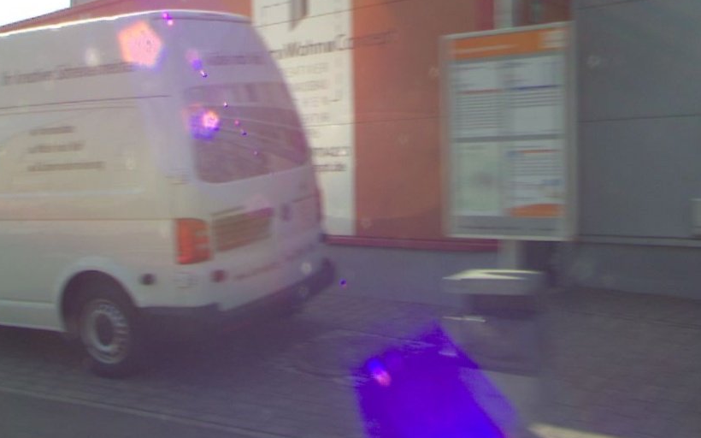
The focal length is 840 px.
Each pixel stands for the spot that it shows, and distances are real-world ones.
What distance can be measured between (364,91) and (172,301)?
120 inches

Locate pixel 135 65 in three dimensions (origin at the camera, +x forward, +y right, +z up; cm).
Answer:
(547, -144, 98)

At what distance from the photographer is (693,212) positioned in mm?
7364

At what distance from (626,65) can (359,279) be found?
9.79 ft

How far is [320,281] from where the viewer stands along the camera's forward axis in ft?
20.8

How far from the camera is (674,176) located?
744cm

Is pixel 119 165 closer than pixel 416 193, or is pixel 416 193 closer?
pixel 119 165

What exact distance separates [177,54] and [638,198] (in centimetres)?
436

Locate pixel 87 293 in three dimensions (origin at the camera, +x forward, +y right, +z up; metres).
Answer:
(5.58, -1.79, -0.49)

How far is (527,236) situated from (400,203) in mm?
3962

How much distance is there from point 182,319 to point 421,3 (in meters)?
3.47

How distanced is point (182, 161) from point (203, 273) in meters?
0.71

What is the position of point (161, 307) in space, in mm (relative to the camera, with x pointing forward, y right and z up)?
(5428, -1242, -554)

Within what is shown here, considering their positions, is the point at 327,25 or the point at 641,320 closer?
the point at 641,320

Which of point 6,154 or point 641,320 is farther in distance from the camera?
point 641,320

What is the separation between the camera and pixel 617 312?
6625mm

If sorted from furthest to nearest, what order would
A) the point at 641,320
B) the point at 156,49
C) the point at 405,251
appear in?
the point at 405,251, the point at 641,320, the point at 156,49

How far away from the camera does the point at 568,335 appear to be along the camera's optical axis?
6.06 meters

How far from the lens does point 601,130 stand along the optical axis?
780cm

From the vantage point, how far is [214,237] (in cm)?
539

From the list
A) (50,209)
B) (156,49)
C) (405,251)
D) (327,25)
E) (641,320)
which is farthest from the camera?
(327,25)

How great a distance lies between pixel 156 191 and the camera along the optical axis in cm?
535

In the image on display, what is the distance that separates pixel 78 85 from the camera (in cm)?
570
